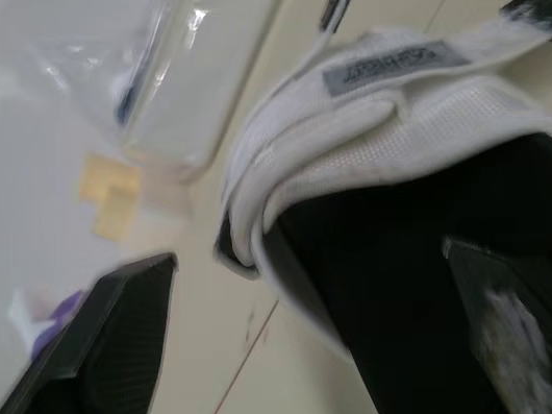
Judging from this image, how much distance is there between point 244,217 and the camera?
0.127 meters

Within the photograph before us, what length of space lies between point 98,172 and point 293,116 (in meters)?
0.323

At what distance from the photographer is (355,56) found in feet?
0.438

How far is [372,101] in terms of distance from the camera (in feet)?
0.378

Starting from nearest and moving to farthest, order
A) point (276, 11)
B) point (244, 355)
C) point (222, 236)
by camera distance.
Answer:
point (222, 236) < point (244, 355) < point (276, 11)

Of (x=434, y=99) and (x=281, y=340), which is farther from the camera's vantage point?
(x=281, y=340)

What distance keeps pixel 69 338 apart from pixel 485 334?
0.263 ft

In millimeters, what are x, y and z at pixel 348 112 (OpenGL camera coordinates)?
(20, 26, -116)

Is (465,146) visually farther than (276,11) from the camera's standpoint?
No

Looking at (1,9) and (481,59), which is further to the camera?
(1,9)

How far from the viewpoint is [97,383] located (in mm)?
63

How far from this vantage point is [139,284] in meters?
0.081

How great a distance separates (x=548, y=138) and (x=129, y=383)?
0.115m

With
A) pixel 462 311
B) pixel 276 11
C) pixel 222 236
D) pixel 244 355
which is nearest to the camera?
pixel 462 311

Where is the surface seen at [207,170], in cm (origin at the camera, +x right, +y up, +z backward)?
(-5.8, 3.1, -35.1)

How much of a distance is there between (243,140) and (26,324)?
0.526 meters

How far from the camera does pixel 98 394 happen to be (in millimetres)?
63

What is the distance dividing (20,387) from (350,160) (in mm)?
91

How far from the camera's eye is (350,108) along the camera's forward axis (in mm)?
116

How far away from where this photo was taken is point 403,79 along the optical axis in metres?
0.118

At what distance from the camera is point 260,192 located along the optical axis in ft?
0.408

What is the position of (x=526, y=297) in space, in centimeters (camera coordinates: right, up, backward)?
(4.4, -1.6, -7.0)
